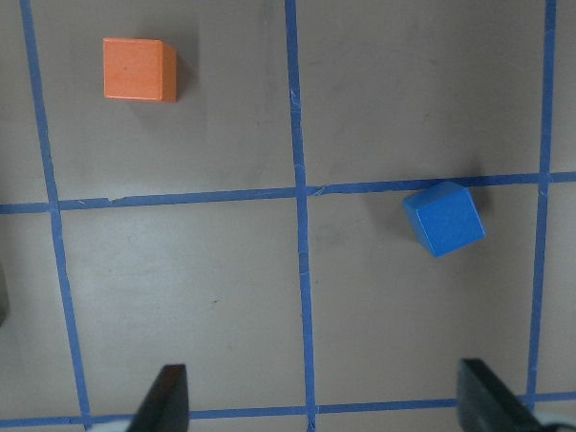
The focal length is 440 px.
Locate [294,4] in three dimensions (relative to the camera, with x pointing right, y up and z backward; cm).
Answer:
(0.6, 19.3, -40.2)

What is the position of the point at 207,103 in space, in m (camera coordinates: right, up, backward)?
(-0.076, 0.106, -0.420)

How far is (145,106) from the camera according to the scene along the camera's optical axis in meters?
0.421

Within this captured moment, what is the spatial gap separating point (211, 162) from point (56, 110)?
154 millimetres

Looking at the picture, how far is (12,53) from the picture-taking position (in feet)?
1.350

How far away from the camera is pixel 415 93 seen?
41.7cm

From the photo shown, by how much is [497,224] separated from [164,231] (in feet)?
1.086

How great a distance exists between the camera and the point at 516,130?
1.389ft

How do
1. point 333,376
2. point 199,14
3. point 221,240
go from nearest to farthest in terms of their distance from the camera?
point 199,14
point 221,240
point 333,376

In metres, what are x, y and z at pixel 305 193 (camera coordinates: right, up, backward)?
(0.017, 0.022, -0.436)

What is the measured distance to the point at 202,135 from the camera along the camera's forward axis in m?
0.426

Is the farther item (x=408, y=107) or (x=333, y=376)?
(x=333, y=376)

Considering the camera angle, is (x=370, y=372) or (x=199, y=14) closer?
(x=199, y=14)

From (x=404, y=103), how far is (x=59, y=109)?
0.328 meters

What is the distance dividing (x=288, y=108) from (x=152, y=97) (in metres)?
0.125

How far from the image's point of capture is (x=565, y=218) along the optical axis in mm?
440

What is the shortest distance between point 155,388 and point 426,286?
374 mm

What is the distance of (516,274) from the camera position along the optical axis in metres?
0.452

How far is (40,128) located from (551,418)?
0.610m

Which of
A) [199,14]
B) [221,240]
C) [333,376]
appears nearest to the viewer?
[199,14]

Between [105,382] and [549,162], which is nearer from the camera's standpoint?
[549,162]

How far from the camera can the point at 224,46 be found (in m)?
0.410

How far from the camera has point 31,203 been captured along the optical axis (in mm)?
440
